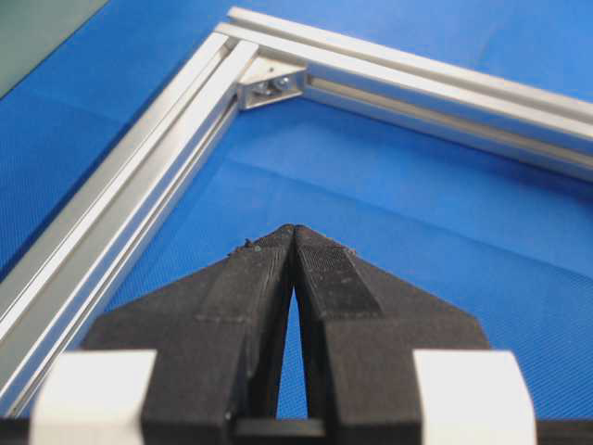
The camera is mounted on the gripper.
Which one is farther, camera-wise: the surface at (173, 73) or the surface at (552, 199)?
The surface at (173, 73) is deeper.

what depth is the surface at (143, 147) at
28.6 centimetres.

What distance separates the surface at (44, 405) from the camera?
Roughly 6.4 centimetres.

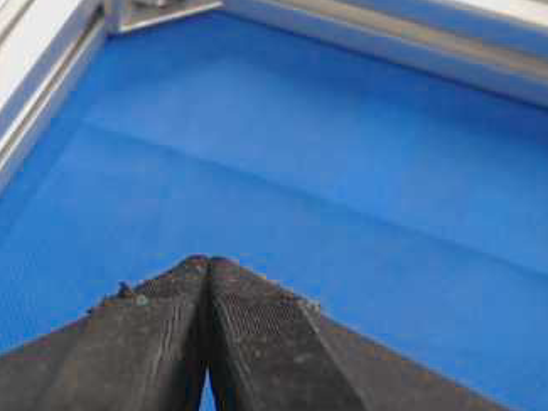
Which one is farther, camera-wise: the surface at (339, 373) or the surface at (447, 186)?
The surface at (447, 186) is deeper.

what depth is the surface at (193, 74) at
32.2 centimetres.

What distance separates the surface at (344, 204) from the camera?
Roughly 29.4 centimetres.

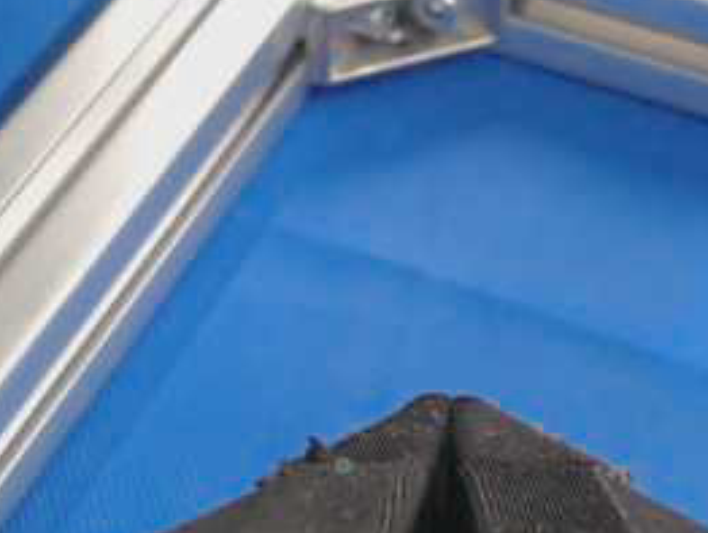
what depth is the surface at (366, 282) at
30.0 centimetres.

What distance separates the surface at (628, 158) from the camera?
Roughly 32.4 centimetres.

